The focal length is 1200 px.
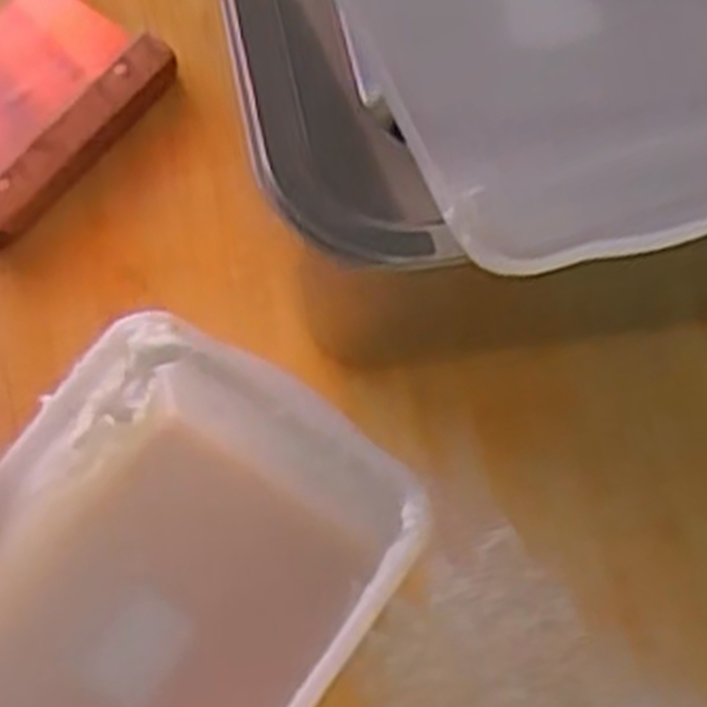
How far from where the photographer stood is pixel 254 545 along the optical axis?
507 mm

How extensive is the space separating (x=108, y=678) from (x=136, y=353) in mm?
145

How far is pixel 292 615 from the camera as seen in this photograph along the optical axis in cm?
50.3

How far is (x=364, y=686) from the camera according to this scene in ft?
1.701

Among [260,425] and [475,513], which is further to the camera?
[475,513]

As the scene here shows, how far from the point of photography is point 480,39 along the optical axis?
1.564ft

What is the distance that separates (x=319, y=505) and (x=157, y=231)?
17.9cm

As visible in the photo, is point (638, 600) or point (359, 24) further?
point (638, 600)

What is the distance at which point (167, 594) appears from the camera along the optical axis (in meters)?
0.515

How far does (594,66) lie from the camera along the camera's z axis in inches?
18.43

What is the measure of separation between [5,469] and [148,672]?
0.114m

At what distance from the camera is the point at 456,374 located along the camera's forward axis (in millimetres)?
577

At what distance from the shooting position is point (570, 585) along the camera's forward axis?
548 mm

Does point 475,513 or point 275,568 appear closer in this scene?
point 275,568

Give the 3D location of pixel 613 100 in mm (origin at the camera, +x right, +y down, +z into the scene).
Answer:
(97, -95, 461)

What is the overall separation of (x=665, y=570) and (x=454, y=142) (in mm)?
232

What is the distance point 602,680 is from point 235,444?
191 millimetres

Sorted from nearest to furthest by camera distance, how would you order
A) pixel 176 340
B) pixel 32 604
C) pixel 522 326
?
1. pixel 176 340
2. pixel 32 604
3. pixel 522 326

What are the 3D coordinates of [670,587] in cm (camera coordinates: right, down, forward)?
(14.3, 10.6, 55.5)

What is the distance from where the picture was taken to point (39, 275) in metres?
0.580

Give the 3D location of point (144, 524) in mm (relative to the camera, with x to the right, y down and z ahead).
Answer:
(-91, 74, 517)

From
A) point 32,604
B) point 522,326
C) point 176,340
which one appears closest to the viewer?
point 176,340

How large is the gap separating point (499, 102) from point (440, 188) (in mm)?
47
